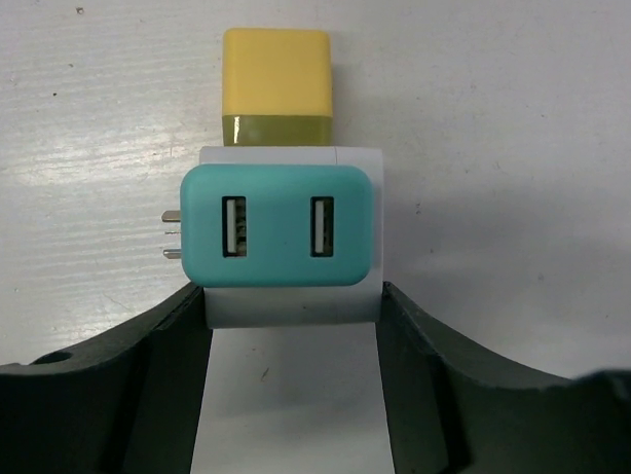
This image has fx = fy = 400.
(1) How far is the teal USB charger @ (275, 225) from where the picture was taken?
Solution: 4.7 inches
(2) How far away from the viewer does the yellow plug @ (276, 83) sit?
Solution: 5.9 inches
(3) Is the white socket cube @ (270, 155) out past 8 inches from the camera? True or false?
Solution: false
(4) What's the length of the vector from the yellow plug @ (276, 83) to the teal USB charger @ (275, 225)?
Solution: 2.4 inches
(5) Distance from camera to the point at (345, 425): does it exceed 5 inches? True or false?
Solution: true
